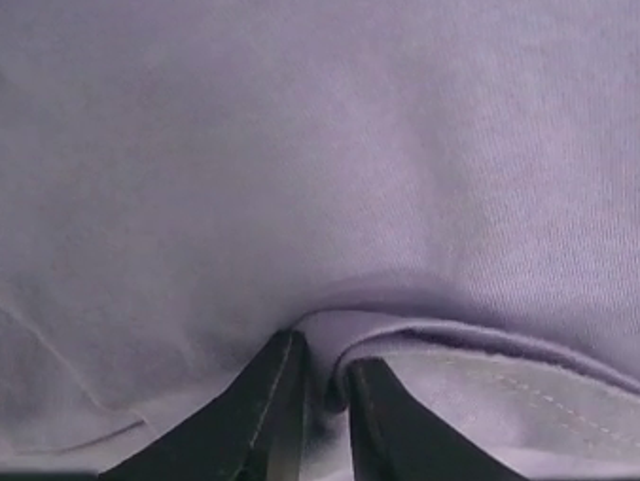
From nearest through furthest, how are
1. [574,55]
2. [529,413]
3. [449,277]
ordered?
[574,55]
[449,277]
[529,413]

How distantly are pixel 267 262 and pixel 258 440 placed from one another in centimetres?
4.9

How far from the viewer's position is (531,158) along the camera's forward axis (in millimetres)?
125

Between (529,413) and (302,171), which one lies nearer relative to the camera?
(302,171)

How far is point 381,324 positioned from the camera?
5.50 inches

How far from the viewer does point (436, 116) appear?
11.8 cm

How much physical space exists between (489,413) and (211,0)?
10.5 cm

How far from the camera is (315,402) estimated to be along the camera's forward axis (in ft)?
0.486

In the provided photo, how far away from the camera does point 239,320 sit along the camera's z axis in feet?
0.459

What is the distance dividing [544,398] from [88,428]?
0.096 meters

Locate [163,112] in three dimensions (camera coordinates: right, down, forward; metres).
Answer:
(-0.024, -0.019, 0.114)

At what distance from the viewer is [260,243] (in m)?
0.131

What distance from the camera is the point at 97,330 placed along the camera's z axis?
0.134 meters

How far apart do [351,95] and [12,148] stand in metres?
0.053

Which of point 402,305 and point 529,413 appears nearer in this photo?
point 402,305

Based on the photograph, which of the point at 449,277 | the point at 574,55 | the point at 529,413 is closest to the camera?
the point at 574,55

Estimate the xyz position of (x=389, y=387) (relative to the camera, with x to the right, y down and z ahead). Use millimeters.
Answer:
(10, 22, 109)

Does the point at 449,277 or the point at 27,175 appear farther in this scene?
the point at 449,277

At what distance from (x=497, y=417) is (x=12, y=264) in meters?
0.104

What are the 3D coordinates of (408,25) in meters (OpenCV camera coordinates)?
(0.013, -0.031, 0.109)

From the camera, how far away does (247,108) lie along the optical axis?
0.376 feet

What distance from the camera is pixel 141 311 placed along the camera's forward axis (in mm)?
135
